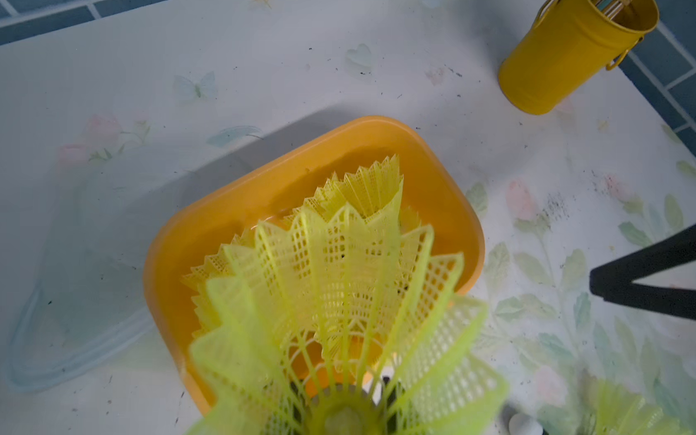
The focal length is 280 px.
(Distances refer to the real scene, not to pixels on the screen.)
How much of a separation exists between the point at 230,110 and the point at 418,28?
0.278 meters

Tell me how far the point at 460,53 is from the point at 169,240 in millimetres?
414

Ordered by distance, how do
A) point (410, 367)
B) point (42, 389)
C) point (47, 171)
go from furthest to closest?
point (47, 171)
point (42, 389)
point (410, 367)

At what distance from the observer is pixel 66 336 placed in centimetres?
21.4

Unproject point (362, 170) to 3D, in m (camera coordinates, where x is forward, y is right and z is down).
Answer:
(0.244, 0.012, -0.038)

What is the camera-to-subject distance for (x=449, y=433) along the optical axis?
0.205 feet

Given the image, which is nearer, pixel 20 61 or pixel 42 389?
pixel 42 389

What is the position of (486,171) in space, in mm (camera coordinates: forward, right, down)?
(343, 168, -52)

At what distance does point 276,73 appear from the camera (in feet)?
1.075

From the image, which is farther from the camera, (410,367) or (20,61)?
(20,61)

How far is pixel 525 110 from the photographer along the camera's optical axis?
384 millimetres

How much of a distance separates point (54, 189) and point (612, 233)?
1.988ft

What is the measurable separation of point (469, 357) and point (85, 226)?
313 mm

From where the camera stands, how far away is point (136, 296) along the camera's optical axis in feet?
0.762

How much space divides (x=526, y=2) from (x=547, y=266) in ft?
1.315

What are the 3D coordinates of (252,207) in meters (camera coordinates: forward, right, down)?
(0.241, -0.083, -0.007)

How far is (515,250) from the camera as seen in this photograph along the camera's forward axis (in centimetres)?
31.8

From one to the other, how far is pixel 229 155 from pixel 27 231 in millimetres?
175

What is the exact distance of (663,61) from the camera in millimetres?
438

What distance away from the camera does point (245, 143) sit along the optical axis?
294 mm

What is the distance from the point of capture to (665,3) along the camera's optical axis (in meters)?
0.414

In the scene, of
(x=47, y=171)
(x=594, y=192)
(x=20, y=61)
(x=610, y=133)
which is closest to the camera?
(x=47, y=171)
